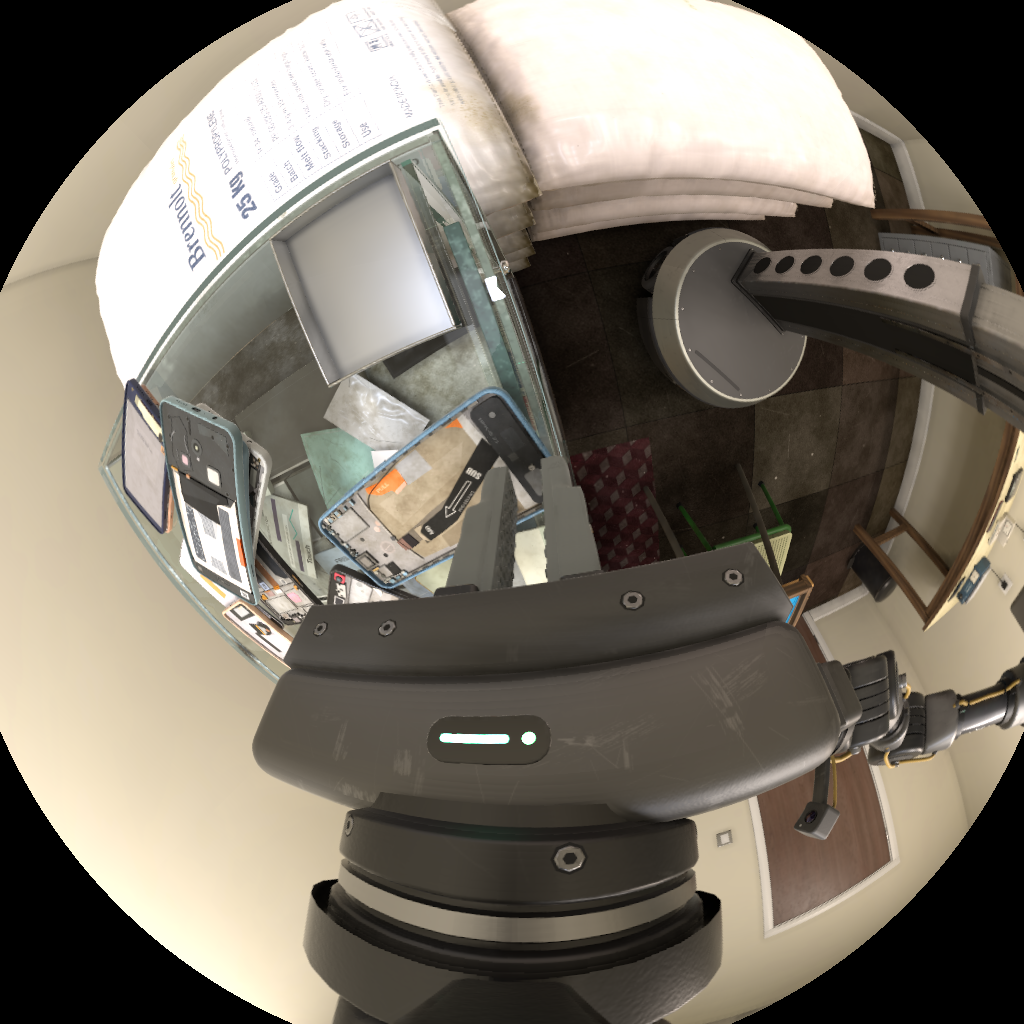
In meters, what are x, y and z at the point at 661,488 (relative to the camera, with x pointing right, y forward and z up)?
(0.596, 1.247, 0.094)

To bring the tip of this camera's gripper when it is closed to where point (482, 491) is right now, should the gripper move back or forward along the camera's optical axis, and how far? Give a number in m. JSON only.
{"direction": "back", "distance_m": 0.018}

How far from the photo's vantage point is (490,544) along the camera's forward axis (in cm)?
10.4

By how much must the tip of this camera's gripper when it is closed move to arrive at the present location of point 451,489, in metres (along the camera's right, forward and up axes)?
(-0.041, 0.029, -0.002)

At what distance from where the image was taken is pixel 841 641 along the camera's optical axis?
1412 millimetres

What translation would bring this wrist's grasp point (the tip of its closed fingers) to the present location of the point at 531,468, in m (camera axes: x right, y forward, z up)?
(0.002, 0.014, 0.007)

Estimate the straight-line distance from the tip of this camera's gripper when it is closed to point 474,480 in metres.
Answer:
0.04

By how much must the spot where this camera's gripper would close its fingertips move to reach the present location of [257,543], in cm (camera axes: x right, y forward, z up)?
(-21.4, 6.5, -4.0)

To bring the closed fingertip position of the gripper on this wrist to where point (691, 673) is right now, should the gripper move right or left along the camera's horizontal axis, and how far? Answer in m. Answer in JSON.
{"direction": "right", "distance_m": 0.019}

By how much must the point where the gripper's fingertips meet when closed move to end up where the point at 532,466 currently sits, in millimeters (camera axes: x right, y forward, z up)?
(2, 13, 8)

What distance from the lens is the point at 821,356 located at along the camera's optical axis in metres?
0.84

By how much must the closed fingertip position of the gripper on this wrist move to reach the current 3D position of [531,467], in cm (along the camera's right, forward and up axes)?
(0.2, 1.4, 0.8)

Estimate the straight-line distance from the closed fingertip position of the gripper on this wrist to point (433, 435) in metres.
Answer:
0.06

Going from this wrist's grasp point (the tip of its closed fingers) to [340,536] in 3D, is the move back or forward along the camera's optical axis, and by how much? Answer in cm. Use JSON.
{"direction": "forward", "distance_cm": 5.4}

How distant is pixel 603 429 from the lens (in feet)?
3.70

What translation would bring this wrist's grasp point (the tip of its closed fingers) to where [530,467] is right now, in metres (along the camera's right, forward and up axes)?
(0.001, 0.014, 0.008)

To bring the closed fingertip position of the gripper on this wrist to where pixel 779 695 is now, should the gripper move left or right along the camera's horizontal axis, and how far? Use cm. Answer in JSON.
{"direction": "right", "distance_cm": 3.1}
